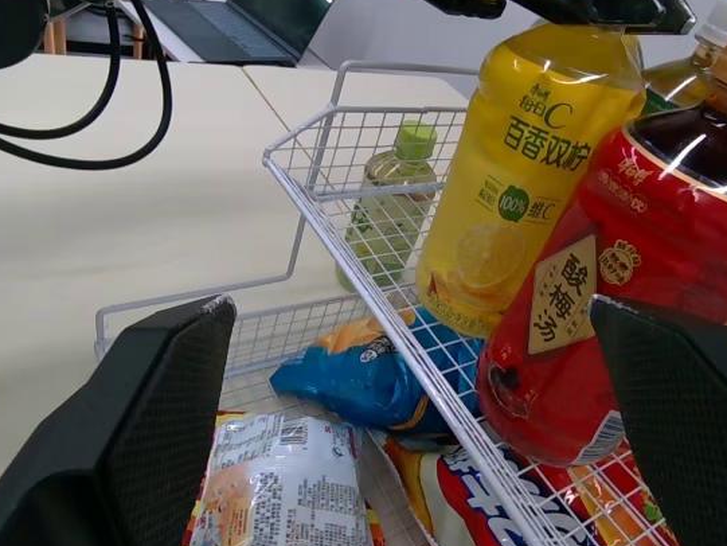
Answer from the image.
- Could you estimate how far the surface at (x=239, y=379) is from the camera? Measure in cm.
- The surface at (x=239, y=379) sits about 36.5 cm away.
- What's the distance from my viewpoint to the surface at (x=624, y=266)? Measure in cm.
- Around 15.0 cm.
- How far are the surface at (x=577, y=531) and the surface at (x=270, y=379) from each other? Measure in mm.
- 208 mm
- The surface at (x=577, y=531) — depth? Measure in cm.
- Roughly 24.2 cm.
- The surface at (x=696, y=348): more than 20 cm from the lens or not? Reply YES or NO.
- NO
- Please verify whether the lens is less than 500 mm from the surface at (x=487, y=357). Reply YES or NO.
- YES
